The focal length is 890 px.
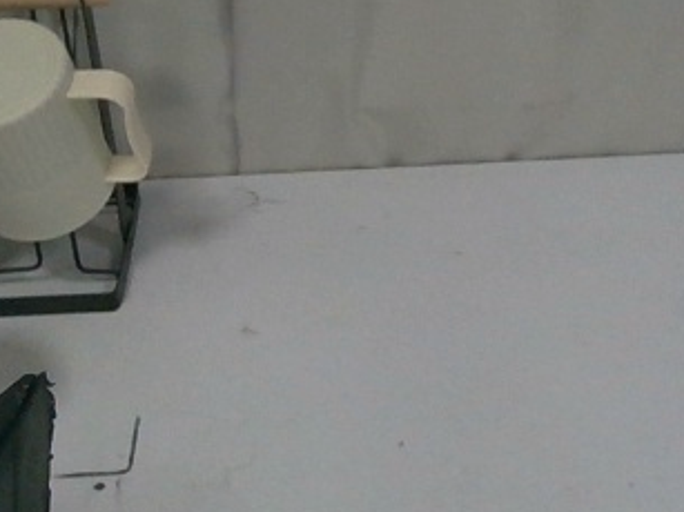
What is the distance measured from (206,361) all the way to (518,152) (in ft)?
0.98

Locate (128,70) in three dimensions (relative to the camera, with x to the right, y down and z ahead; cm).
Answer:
(-14.2, -12.4, 57.6)

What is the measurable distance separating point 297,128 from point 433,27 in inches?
4.68

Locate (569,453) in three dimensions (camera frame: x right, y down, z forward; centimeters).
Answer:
(10.9, 9.4, 44.1)

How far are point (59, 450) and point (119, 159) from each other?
0.16 meters

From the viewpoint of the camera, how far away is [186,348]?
0.50 m

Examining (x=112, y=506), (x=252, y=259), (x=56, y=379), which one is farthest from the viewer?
(x=252, y=259)

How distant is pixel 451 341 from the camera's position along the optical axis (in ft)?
1.66

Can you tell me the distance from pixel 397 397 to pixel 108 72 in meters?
0.22

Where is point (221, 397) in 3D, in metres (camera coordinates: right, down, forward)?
(-0.063, 0.073, 0.469)

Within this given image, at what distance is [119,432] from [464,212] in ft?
0.93

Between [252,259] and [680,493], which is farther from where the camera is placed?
[252,259]

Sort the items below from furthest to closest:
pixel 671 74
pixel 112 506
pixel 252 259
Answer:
pixel 671 74
pixel 252 259
pixel 112 506

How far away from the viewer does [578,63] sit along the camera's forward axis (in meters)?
0.61

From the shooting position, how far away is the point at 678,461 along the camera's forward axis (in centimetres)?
43.7

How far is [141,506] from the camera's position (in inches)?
16.21

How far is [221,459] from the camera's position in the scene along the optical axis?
0.43 metres

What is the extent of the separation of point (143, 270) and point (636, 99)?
0.36m

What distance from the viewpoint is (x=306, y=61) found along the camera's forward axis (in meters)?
0.58

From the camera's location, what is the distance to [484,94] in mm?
618

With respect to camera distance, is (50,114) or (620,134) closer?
(50,114)

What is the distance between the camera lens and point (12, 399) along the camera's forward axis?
0.299ft

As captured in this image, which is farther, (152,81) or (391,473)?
(152,81)
